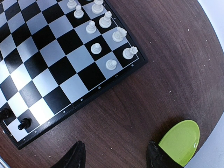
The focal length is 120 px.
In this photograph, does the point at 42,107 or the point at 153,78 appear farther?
the point at 153,78

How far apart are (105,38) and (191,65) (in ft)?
0.696

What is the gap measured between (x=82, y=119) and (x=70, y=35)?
0.442 feet

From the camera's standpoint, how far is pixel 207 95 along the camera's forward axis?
10.37 inches

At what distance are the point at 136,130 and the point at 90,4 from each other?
0.240 metres

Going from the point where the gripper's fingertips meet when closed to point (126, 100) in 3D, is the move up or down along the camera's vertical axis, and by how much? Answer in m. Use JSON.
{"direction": "up", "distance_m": 0.025}

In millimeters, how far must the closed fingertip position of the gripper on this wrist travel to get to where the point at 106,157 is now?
135

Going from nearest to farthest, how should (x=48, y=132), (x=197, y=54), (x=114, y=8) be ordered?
1. (x=48, y=132)
2. (x=114, y=8)
3. (x=197, y=54)

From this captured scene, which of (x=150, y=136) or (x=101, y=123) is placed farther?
(x=150, y=136)

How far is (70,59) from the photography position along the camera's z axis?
6.45 inches

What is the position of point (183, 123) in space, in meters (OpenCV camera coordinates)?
(0.153, 0.088, 0.220)

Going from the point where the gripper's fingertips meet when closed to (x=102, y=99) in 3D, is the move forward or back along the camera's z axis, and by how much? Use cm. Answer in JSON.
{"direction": "forward", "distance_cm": 10.1}

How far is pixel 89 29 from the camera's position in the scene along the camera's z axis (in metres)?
0.164

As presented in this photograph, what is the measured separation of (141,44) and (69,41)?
0.126 metres

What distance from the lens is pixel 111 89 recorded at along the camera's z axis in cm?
19.6

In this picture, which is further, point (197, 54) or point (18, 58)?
point (197, 54)

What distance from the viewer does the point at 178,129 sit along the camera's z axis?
0.225 m

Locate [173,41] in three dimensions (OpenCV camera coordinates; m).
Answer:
(0.130, -0.090, 0.228)

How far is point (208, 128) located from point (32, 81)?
461 mm

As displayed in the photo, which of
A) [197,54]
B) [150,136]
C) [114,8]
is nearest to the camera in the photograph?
[114,8]

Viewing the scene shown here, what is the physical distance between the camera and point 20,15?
0.454ft

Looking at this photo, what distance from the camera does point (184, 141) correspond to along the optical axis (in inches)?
9.30

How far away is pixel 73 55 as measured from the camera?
6.49 inches

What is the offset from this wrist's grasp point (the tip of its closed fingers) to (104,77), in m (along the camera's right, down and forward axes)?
(-0.016, -0.063, 0.084)

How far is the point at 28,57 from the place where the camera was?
0.147 metres

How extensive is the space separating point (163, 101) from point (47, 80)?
8.37 inches

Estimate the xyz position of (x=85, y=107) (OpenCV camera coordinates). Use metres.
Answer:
(-0.046, 0.039, 0.186)
